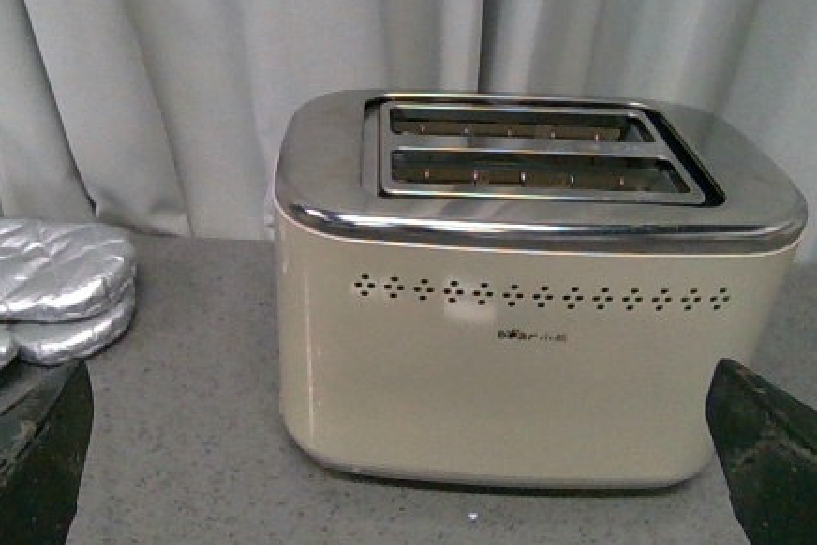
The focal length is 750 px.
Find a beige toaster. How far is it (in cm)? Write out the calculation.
Pixel: (521, 278)
Opposite edges: (278, 281), (772, 300)
Apparent size = sqrt((772 - 278)^2 + (300 - 281)^2) = 494 px
Physical size ≈ 23.1 cm
Depth = focal length * physical size / apparent size = 750 * 23.1 / 494 = 35.1 cm
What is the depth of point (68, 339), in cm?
49.9
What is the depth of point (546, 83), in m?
0.582
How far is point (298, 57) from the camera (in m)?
0.542
